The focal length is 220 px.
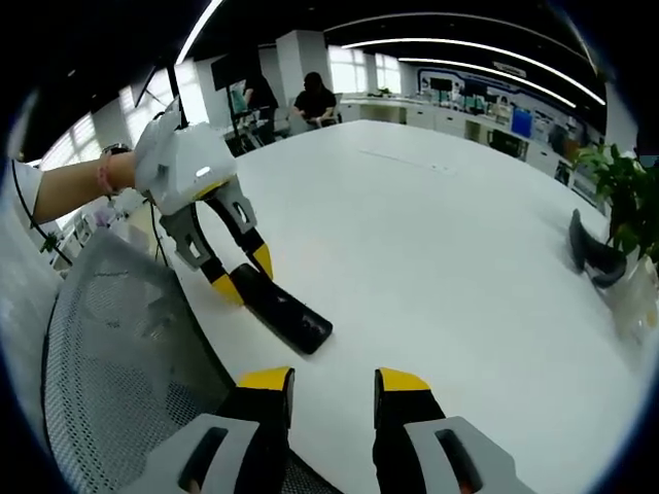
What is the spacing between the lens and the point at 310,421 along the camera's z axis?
143 mm

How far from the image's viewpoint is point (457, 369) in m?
0.156

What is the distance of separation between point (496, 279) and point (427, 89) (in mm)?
5600

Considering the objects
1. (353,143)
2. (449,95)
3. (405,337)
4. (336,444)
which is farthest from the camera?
(449,95)

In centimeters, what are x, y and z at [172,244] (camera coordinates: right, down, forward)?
(-31.6, -3.8, 34.8)

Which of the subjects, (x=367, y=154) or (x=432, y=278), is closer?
(x=432, y=278)

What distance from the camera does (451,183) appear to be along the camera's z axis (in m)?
0.402

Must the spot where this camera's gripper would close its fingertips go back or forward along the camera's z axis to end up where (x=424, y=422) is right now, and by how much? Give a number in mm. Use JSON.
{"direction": "back", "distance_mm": 73}

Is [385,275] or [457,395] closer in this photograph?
[457,395]

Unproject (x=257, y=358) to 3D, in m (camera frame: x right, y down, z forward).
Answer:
(-0.071, 0.092, 0.187)

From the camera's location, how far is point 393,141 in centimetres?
66.2

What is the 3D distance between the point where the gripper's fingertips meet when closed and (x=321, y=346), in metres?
0.072

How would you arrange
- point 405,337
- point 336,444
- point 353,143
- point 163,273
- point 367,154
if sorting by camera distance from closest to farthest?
point 336,444 < point 405,337 < point 163,273 < point 367,154 < point 353,143

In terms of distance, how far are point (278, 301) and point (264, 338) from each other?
0.041 meters

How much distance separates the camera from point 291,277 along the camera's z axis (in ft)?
0.845

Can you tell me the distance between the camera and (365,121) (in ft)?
3.342

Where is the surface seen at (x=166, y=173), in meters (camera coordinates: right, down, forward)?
(-0.109, -0.059, 0.103)

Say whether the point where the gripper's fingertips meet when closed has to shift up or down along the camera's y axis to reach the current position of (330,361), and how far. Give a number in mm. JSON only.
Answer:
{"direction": "down", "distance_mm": 33}

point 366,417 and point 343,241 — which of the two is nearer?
point 366,417

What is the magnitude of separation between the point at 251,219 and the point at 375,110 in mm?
3172

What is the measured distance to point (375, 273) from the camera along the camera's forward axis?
249 millimetres

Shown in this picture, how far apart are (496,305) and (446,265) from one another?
0.083m

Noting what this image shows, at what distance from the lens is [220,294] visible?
249 mm

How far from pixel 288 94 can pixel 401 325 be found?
12.970ft

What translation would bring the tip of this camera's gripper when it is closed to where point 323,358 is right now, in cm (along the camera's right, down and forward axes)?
(-1.8, 3.1, 5.6)

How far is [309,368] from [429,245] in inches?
8.47

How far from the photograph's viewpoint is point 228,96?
1291mm
